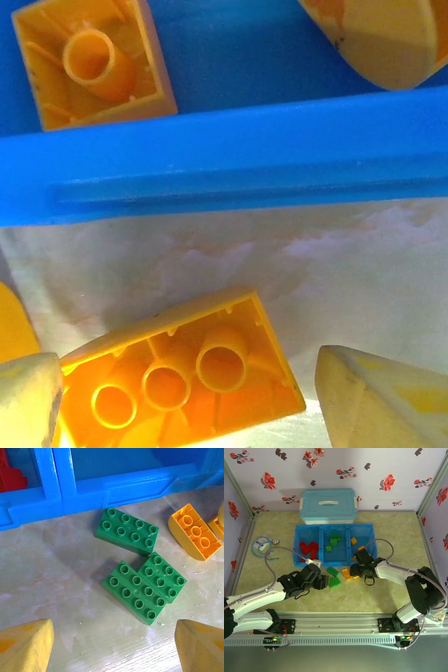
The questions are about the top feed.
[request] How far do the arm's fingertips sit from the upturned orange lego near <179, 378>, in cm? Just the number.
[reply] 0.4
